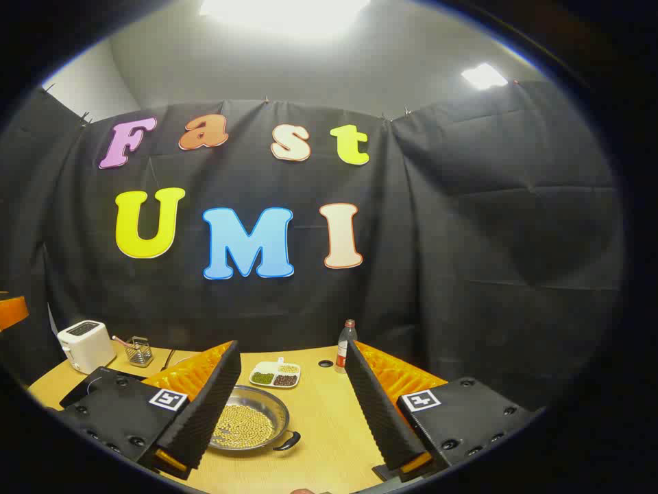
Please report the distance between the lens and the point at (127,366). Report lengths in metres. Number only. 0.400
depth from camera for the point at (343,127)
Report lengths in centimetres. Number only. 100.3
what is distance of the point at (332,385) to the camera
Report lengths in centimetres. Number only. 55.2
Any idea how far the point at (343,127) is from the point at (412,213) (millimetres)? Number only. 607
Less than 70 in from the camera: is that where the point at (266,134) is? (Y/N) Y
